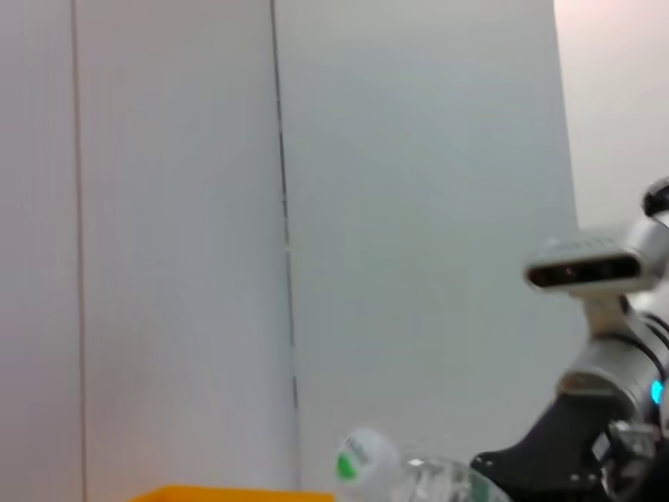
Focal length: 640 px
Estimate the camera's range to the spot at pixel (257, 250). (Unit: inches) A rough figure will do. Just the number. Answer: 34
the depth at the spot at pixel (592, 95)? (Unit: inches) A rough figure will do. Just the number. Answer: 97
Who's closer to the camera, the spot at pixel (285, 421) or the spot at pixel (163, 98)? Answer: spot at pixel (163, 98)
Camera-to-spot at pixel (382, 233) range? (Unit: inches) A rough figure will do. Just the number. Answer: 34
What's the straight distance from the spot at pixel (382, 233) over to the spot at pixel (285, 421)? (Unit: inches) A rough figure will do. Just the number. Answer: 12
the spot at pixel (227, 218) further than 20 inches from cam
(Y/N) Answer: Y.
